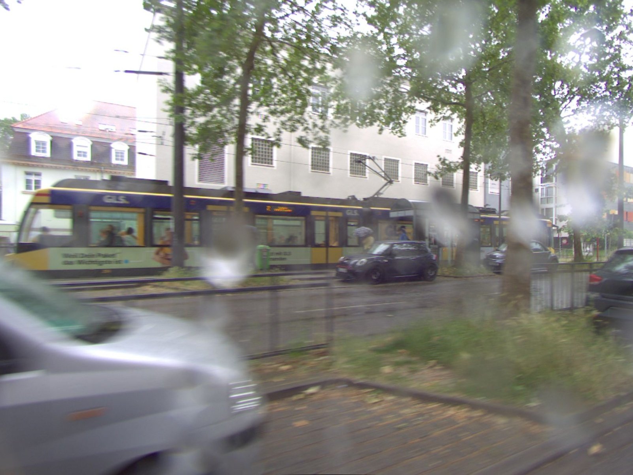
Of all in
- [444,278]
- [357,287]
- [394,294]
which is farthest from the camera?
[444,278]

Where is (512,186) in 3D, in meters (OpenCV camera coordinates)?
(2.50, -0.62, 4.86)

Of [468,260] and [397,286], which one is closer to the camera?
[397,286]

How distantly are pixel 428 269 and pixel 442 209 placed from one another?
14.3 feet

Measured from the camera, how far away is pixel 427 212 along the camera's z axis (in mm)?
16575

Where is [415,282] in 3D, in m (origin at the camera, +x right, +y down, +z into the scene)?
(3.24, 1.41, 12.60)

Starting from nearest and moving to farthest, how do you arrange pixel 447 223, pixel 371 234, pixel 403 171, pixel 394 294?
1. pixel 394 294
2. pixel 371 234
3. pixel 447 223
4. pixel 403 171

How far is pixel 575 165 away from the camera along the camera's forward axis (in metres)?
19.0

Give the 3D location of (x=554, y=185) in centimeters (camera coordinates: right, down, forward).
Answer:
(3245, -679, 5185)

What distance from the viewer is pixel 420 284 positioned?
12.3 metres

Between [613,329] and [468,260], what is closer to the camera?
[613,329]

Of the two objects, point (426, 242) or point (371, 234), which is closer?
point (371, 234)

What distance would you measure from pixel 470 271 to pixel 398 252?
4.03m

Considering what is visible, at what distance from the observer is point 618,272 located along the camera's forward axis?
5.42 m

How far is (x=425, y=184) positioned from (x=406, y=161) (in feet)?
8.35

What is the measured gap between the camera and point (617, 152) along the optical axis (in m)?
24.3

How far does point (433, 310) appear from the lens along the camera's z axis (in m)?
5.44

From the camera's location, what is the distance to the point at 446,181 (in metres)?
31.5

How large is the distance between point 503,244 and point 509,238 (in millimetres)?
116

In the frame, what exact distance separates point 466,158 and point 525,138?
11009 millimetres

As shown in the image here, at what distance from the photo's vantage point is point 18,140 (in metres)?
41.9

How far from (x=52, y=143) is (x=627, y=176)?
76.6 m

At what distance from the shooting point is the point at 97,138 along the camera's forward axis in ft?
150
